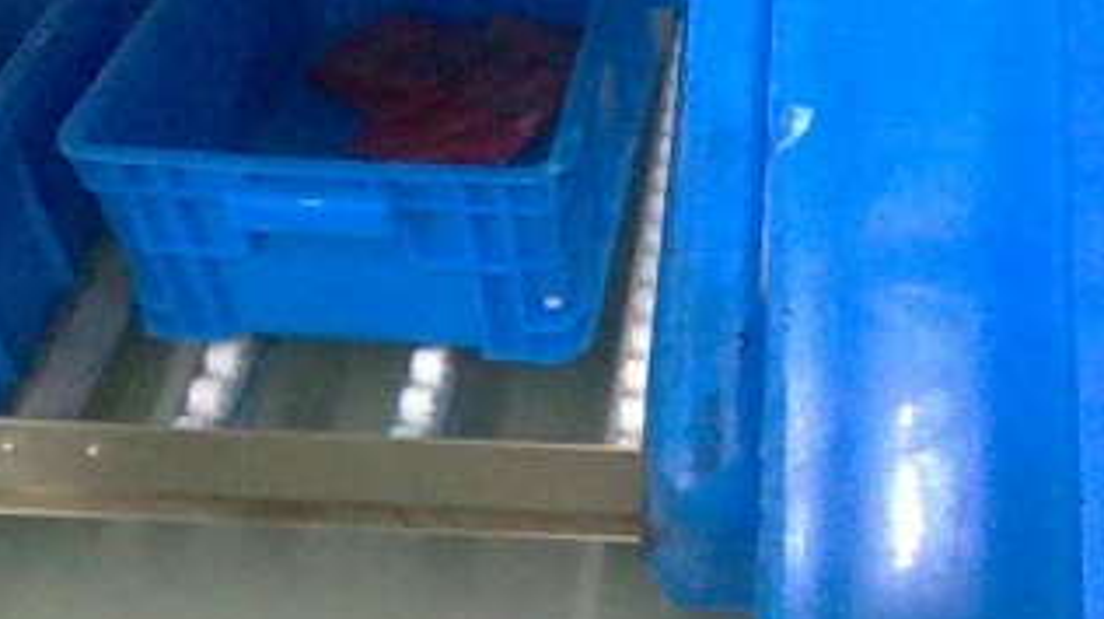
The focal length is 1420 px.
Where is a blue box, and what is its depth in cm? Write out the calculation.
Pixel: (253, 232)
Opposite edges: (102, 77), (643, 112)
Apparent size = √((643 − 102)² + (112 − 77)²) = 542 px
Physical size ≈ 35.5 cm
Depth = focal length × physical size ÷ apparent size = 1420 × 35.5 ÷ 542 = 93.0 cm
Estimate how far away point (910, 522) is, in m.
0.070
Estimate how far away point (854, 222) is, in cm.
7.4
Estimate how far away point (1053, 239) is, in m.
0.074
